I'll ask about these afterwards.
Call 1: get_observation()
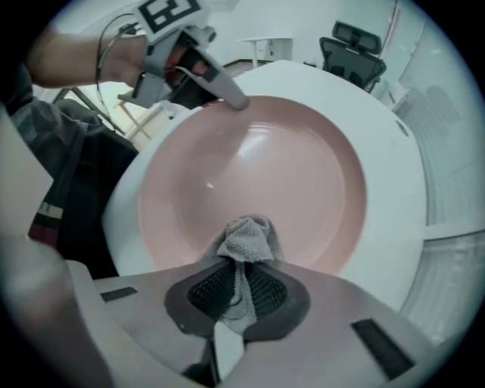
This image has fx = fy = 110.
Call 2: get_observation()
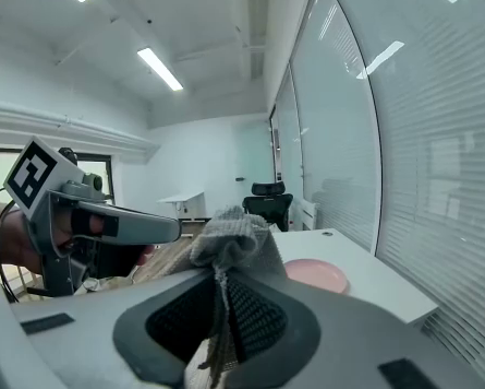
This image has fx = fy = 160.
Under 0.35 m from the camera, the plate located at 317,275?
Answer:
No.
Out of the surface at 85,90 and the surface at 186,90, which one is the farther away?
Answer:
surface at 186,90
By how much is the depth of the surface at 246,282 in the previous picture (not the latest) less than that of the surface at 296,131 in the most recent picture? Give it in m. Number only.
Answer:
1.65
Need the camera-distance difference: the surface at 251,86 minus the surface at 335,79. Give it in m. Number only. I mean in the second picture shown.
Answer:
2.45
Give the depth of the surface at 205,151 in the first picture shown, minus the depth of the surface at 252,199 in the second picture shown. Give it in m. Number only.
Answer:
-1.59
